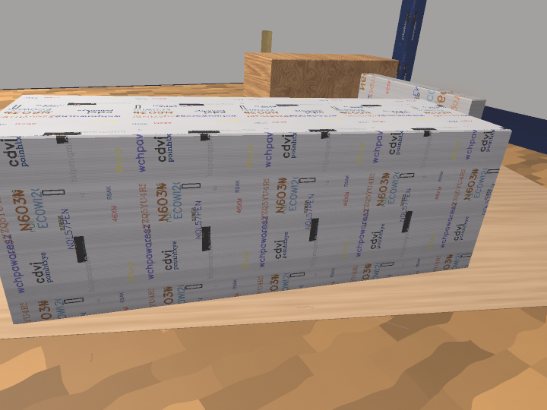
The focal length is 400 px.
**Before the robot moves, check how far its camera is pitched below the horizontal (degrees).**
About 25°

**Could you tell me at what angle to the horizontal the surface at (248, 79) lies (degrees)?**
About 90°

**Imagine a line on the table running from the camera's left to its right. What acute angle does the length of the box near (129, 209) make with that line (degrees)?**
About 16°

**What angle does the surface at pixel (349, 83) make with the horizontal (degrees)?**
About 90°

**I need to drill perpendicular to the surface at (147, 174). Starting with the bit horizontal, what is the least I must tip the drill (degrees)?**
About 0°

